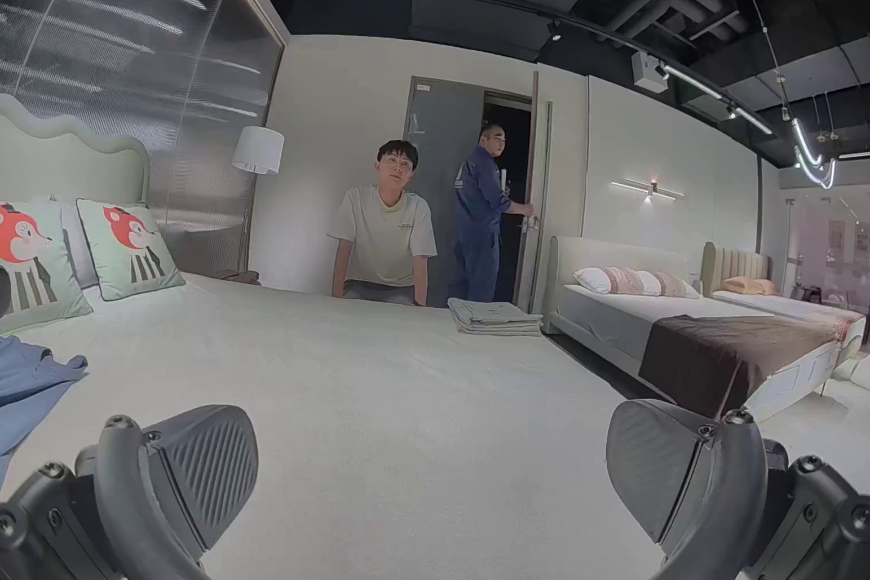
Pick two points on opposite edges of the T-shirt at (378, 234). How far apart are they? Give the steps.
Actual size ≈ 50.1 cm
Opposite edges: (330, 227), (435, 244)
Size in pixels = √((435 − 330)² + (244 − 227)²) = 106 px
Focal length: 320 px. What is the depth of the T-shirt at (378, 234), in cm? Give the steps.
Distance = focal length × actual size ÷ size in pixels = 320 × 50.1 ÷ 106 = 151.2 cm
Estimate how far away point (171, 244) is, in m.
1.580
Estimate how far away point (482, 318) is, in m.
1.042
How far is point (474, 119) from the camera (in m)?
2.877
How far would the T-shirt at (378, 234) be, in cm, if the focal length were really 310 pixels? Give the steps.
Distance = focal length × actual size ÷ size in pixels = 310 × 50.1 ÷ 106 = 146.5 cm
